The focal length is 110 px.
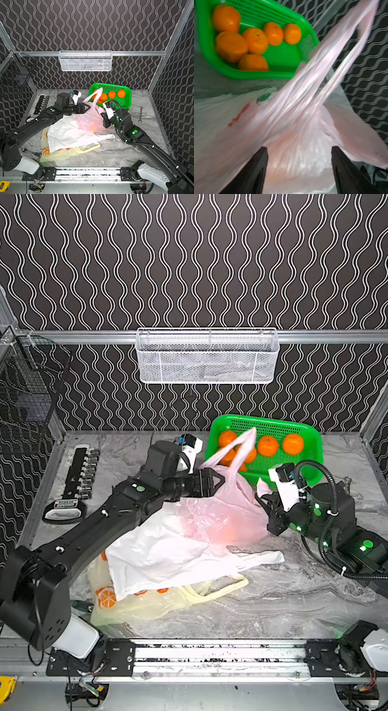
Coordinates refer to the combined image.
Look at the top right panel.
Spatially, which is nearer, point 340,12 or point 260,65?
point 260,65

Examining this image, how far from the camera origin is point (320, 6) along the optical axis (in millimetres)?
569

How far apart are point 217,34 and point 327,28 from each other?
0.611m

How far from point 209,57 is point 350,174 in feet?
0.864

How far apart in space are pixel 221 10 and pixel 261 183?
0.369 meters

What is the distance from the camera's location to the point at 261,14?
0.377m

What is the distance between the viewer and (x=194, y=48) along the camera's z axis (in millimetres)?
293

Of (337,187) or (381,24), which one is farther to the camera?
(381,24)

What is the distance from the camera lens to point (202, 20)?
0.749 ft

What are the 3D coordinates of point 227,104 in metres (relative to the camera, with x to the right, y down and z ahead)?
(-0.159, 0.016, 0.292)

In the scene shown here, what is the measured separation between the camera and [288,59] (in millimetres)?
457

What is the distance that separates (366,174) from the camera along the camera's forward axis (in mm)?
282

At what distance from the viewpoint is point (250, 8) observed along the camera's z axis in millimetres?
351

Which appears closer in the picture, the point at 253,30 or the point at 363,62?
the point at 253,30

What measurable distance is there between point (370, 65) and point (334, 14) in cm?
35.4

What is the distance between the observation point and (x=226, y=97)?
0.296m

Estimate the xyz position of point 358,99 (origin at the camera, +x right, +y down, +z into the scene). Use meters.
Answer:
(0.409, 0.011, 0.619)
